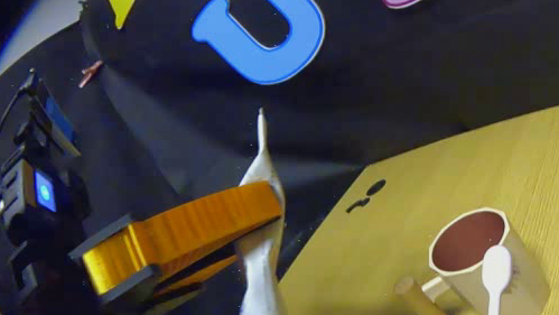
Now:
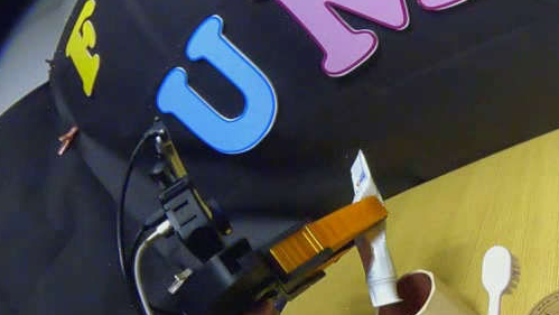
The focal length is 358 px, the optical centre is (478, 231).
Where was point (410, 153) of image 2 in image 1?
[460, 97]
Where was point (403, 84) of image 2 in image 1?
[468, 24]
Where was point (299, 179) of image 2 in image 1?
[334, 117]
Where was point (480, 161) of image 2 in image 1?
[535, 116]
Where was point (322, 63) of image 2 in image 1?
out of view
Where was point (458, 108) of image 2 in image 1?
[523, 55]
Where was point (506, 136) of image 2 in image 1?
out of view
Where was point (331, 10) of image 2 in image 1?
out of view
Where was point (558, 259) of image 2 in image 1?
out of view
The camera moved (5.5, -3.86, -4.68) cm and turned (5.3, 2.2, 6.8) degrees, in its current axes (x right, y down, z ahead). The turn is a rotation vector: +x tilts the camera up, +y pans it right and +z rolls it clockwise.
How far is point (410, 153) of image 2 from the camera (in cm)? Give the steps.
In image 1: (460, 97)
Lens distortion: too large to triangulate
Estimated depth ~ 72.8 cm
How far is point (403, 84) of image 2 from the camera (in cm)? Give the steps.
In image 1: (468, 24)
Lens distortion: too large to triangulate
Estimated depth ~ 59.0 cm
